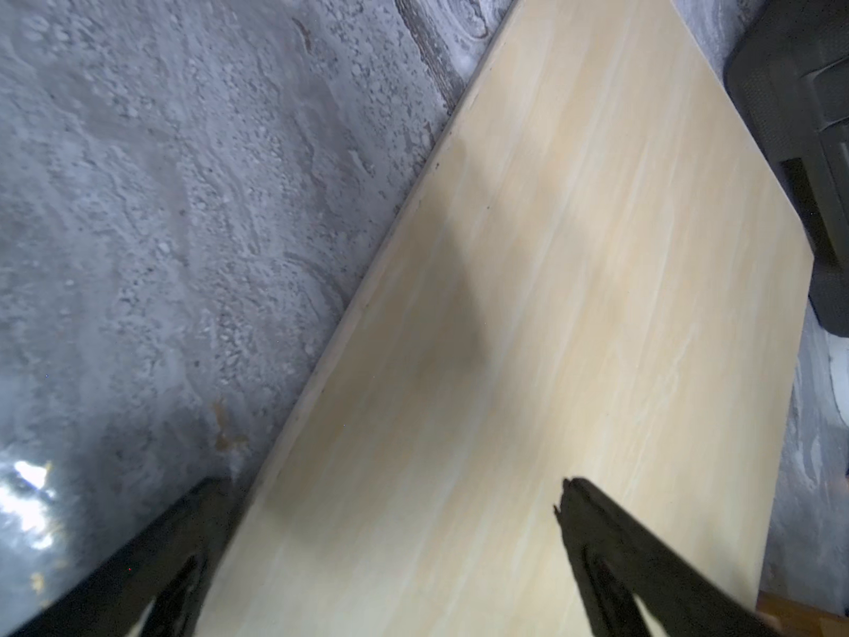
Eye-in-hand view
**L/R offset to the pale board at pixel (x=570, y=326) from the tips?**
Right: 7.2 centimetres

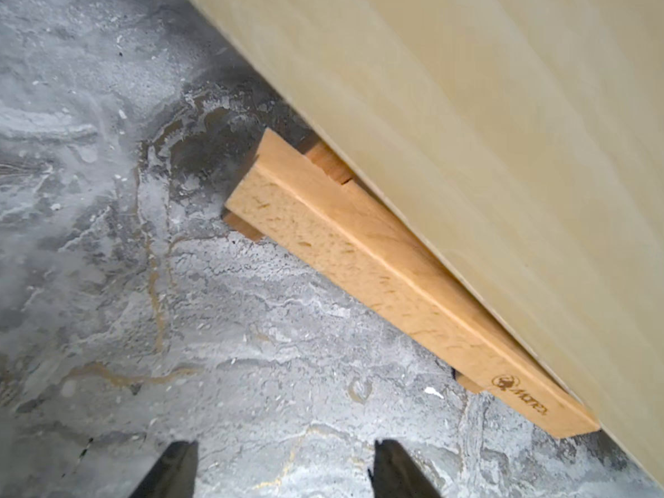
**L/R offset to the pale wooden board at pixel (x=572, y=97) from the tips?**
Right: 7.1 centimetres

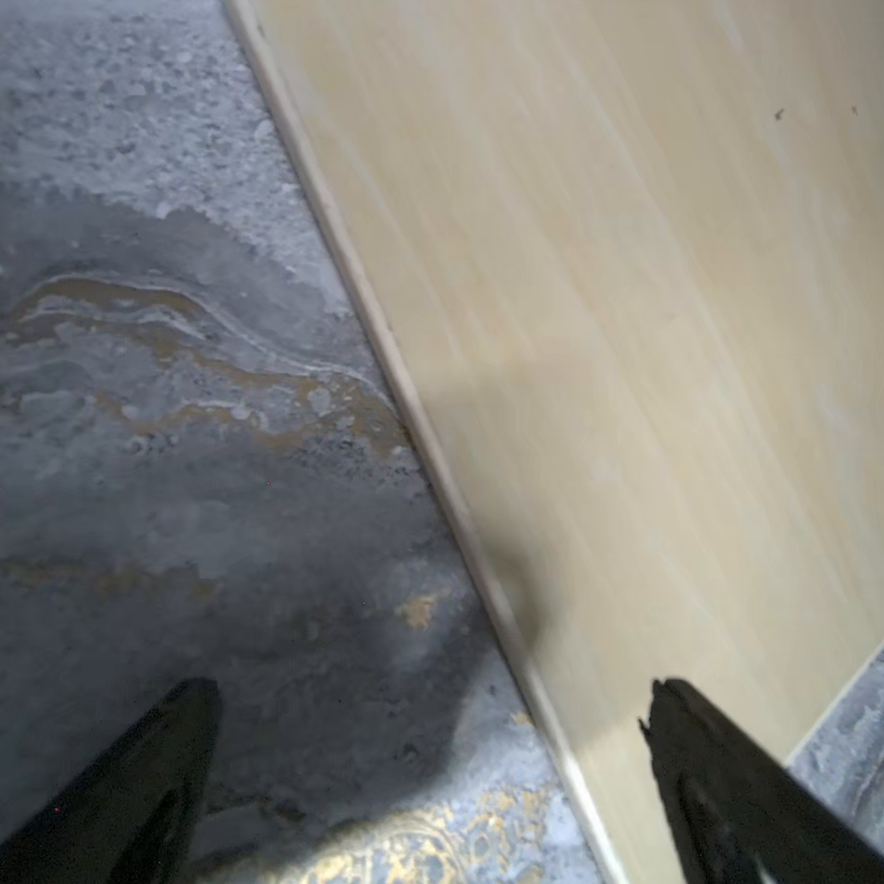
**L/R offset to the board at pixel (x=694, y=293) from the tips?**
Right: 7.9 centimetres

